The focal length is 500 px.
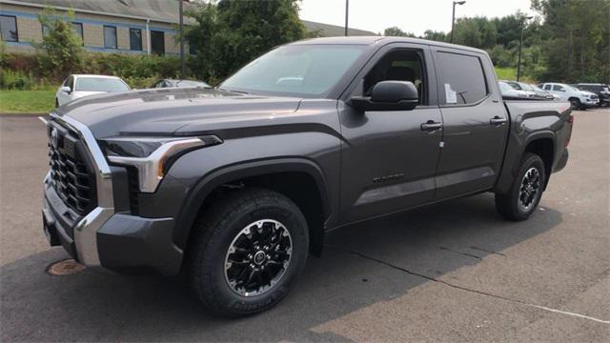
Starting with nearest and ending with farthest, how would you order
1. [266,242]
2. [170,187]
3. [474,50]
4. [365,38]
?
1. [170,187]
2. [266,242]
3. [365,38]
4. [474,50]

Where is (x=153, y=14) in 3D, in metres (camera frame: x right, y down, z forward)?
(-12.51, -12.98, 41.78)

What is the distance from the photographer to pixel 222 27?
98.7 feet

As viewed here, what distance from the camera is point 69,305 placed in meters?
3.40

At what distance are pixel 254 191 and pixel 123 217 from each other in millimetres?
820

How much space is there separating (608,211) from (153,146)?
5.89 m

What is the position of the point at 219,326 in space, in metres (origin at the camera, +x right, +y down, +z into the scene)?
(-0.54, 0.98, 3.20)

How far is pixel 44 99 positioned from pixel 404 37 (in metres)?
19.3

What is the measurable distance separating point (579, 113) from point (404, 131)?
94.8 feet

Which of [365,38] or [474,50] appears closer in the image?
[365,38]

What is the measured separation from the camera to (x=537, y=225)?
5.69 meters

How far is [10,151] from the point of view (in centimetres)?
952

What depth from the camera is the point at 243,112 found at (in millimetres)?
3158

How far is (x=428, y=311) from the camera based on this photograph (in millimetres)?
3504

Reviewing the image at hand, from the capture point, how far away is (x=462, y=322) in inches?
132

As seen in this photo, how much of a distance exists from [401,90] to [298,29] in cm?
2600

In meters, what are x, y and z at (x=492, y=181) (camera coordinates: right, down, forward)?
(1.91, 0.10, 5.14)

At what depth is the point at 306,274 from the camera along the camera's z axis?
405cm

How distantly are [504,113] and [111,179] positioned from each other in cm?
395

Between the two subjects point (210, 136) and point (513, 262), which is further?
point (513, 262)

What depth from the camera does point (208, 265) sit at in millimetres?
2988

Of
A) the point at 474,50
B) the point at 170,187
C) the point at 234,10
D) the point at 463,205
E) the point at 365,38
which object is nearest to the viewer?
the point at 170,187

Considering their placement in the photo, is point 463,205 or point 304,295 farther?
point 463,205
